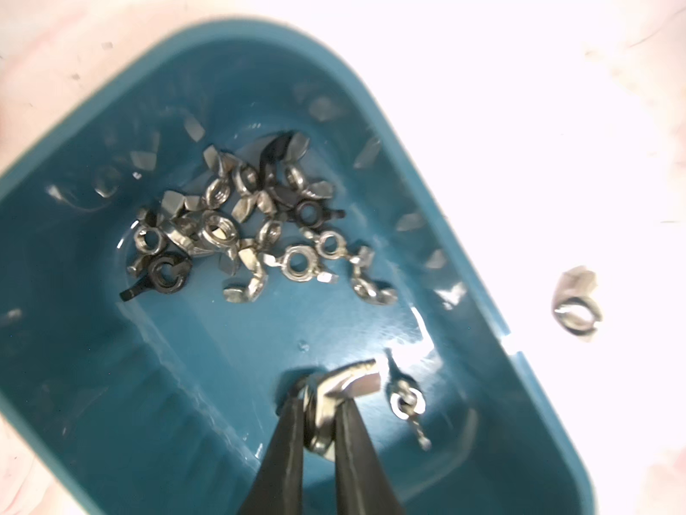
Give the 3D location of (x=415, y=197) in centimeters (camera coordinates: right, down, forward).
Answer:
(2.4, -1.9, 9.8)

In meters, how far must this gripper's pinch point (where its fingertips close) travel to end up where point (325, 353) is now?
0.07

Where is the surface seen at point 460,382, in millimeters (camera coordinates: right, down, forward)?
(69, 69, 179)

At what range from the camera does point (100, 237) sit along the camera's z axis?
0.435 ft

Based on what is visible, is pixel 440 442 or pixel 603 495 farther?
pixel 603 495

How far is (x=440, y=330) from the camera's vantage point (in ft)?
0.56

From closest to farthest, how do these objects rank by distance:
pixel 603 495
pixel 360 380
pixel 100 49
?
pixel 360 380 < pixel 100 49 < pixel 603 495

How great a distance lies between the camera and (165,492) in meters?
0.13

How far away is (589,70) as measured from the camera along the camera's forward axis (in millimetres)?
161

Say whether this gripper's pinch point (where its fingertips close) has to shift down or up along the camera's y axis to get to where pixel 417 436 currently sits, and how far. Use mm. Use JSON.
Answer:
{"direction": "down", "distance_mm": 54}

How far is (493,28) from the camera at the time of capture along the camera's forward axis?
0.15 m

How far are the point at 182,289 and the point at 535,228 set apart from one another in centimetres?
20.1

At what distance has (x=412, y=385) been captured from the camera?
17.7 centimetres

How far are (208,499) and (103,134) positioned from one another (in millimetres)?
169

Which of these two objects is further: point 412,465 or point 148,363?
point 412,465

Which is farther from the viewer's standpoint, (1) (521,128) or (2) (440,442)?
(2) (440,442)

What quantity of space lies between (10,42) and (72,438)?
180mm

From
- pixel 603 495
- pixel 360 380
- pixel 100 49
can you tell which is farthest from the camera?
pixel 603 495

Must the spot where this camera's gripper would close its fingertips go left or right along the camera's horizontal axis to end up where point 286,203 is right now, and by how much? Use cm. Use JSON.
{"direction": "left", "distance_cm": 2.2}

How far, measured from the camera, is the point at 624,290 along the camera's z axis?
0.18 metres

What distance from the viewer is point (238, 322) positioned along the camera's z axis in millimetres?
162

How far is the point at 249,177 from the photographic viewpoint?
0.14 meters

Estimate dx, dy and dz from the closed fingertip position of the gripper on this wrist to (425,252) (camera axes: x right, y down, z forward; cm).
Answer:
(4.3, -5.1, 3.1)

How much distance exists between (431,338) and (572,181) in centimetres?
11.2

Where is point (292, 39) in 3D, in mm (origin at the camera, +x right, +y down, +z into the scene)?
(-15, -61, 84)

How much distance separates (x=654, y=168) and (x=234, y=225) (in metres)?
0.23

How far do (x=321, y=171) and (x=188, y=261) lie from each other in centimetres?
8.4
